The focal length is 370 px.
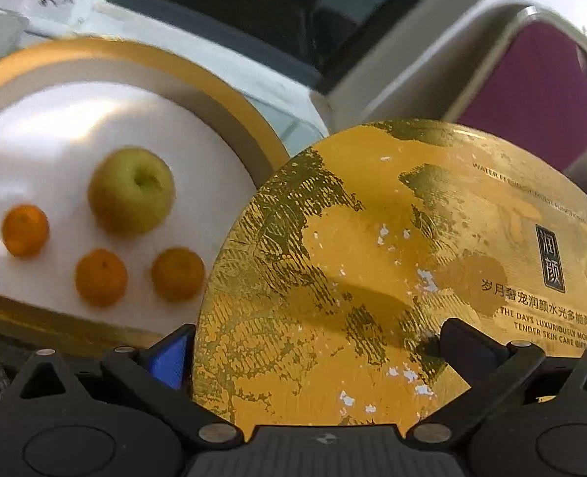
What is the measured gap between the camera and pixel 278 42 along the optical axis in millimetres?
598

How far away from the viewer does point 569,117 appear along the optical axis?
498mm

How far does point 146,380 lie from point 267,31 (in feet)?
2.10

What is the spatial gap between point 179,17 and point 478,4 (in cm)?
48.0

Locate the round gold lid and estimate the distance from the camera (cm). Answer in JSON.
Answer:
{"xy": [422, 266], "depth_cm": 16.2}

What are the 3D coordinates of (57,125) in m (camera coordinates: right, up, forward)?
(-0.245, 0.113, 0.306)

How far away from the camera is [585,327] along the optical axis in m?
0.16

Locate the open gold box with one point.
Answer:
[17, 64]

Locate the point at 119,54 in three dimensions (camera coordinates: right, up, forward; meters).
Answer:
(-0.200, 0.203, 0.340)

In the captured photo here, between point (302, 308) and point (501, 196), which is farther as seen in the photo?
point (501, 196)

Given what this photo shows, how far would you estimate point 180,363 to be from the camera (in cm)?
11.5

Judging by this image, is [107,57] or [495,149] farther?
[107,57]

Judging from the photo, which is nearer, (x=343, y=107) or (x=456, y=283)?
(x=456, y=283)

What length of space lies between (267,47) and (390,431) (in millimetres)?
661

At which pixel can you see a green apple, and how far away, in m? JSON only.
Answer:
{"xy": [132, 197], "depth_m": 0.251}

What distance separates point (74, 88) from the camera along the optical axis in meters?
0.34

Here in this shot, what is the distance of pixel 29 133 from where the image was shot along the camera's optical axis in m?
0.28

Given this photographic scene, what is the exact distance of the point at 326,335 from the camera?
13.4 cm

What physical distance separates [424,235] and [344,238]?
42mm

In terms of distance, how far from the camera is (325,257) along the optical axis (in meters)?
0.15
